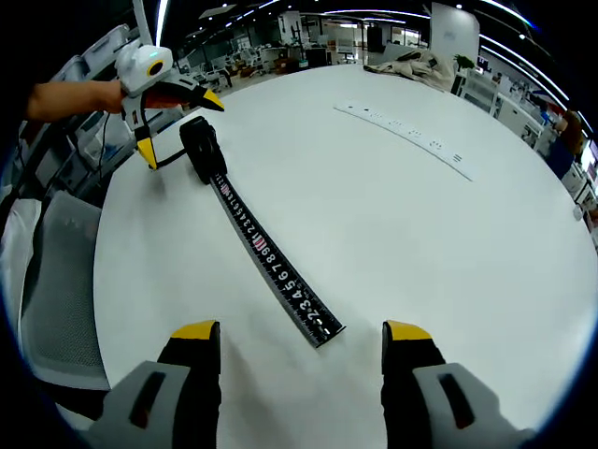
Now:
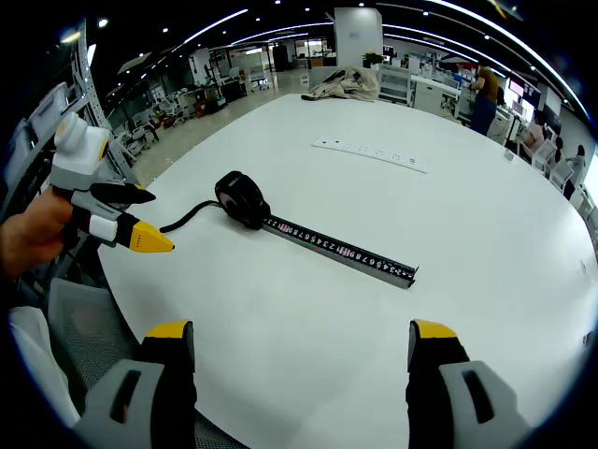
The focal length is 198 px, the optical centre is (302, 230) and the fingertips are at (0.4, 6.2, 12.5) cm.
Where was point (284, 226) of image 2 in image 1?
[225, 187]
